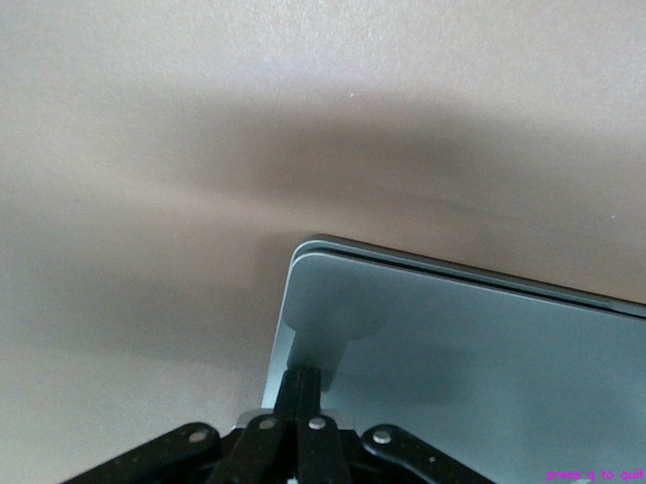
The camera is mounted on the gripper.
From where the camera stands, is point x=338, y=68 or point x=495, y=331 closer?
point x=338, y=68
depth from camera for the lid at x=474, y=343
~16.1 cm
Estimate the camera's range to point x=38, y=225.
~14.8 cm
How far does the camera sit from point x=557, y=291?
~15.3 cm
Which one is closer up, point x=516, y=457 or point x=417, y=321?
point x=417, y=321
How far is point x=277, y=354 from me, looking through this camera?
~16.5 cm
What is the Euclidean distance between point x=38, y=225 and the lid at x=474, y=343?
~17.8 cm
